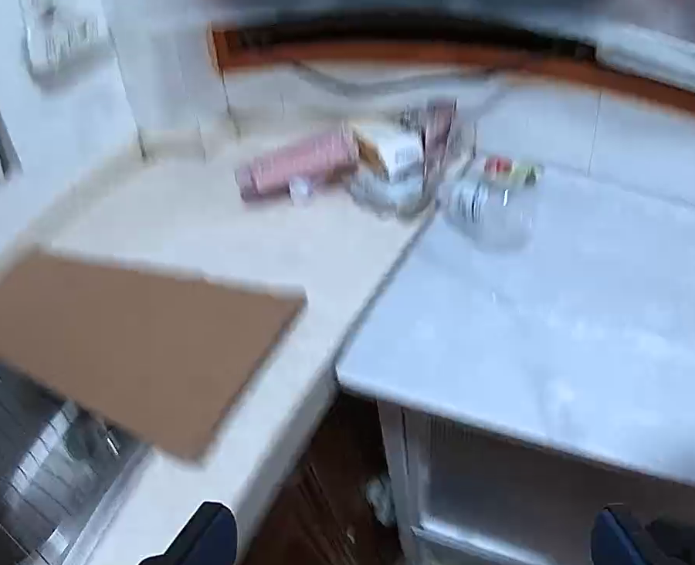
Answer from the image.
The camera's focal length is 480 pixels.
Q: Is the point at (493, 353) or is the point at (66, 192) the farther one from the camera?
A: the point at (66, 192)
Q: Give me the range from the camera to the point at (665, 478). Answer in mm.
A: roughly 232mm
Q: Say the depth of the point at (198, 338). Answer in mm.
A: roughly 373mm
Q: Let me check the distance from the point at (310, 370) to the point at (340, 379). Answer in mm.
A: roughly 23mm
